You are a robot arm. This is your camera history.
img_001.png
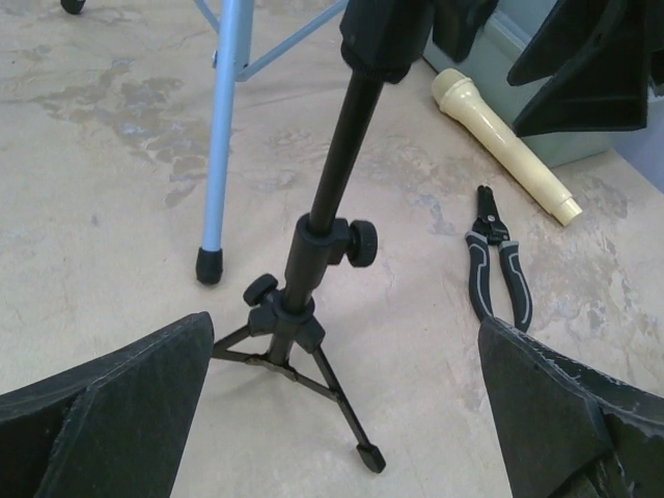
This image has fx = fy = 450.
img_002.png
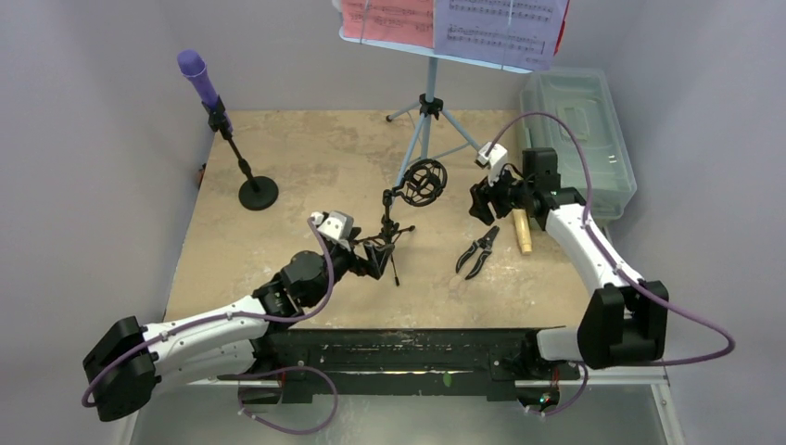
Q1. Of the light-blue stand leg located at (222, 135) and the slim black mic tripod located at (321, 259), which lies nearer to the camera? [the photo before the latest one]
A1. the slim black mic tripod

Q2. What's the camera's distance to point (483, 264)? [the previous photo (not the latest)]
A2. 40.4 centimeters from the camera.

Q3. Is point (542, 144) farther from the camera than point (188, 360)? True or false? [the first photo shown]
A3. true

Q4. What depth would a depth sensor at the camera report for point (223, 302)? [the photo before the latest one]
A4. Approximately 34.1 centimeters.

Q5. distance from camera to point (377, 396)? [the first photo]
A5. It's 32.3 centimeters away.

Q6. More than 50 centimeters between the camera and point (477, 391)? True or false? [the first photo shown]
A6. false

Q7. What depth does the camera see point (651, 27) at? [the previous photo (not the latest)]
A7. It's about 22.6 centimeters away.

